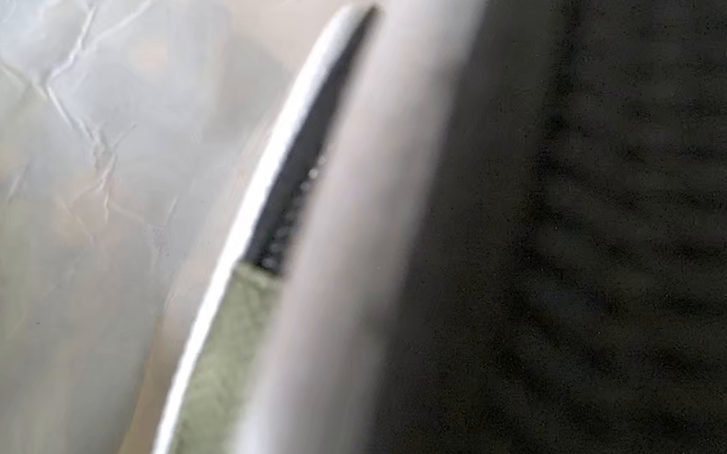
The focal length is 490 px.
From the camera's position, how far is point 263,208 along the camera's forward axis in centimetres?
7.2

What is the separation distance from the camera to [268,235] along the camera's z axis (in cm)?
7.1

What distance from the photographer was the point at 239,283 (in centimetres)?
6.9

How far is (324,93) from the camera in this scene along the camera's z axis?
0.247 feet

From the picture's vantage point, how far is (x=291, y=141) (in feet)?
0.24
